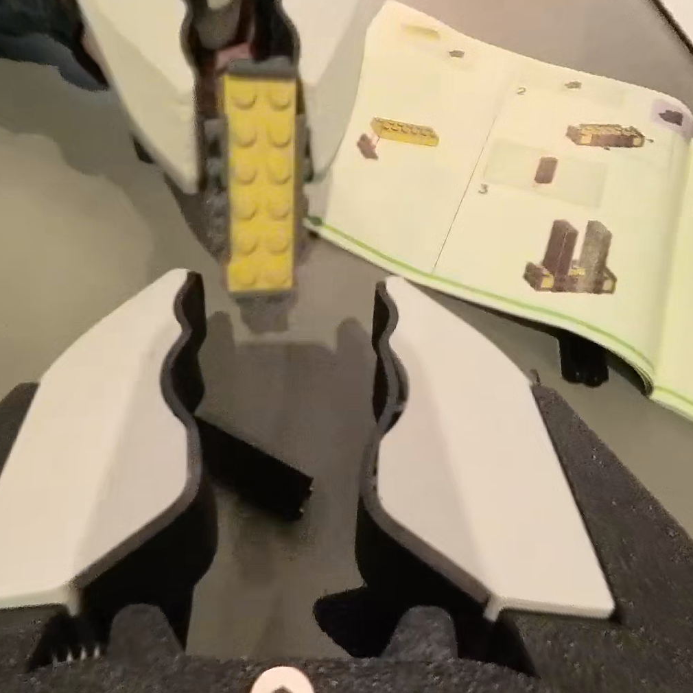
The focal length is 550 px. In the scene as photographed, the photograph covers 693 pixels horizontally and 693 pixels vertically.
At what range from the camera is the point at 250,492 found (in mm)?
189

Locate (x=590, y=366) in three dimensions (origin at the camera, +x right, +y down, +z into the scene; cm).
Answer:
(10.0, 0.7, 24.7)

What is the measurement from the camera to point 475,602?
6.6 cm

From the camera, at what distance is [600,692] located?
59 mm

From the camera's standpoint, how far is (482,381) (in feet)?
0.317

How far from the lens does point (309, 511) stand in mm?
197

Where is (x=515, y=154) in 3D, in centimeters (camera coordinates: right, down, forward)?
(8.3, -9.8, 28.8)

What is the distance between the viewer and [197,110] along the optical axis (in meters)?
0.123

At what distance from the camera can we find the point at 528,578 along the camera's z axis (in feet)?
0.222

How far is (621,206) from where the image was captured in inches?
10.78

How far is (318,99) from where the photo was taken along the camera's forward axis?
0.425ft
